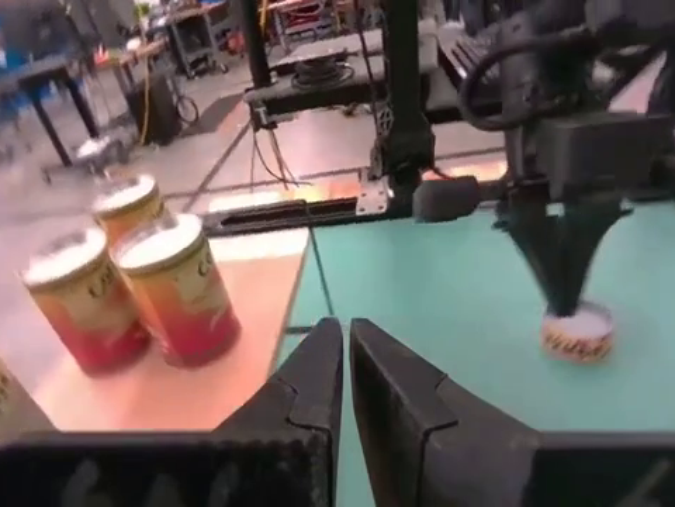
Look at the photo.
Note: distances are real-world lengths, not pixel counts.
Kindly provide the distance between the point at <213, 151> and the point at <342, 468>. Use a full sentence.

A straight line from the point at <213, 151> to the point at <342, 468> would be 378.7 cm long.

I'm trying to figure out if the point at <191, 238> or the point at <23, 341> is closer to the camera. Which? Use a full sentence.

Looking at the point at <191, 238> and the point at <23, 341>, the camera sits closer to the point at <191, 238>.

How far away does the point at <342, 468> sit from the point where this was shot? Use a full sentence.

In this image, the depth of the point at <342, 468> is roughly 41.0 cm.

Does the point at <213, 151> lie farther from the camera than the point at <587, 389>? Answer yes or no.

yes

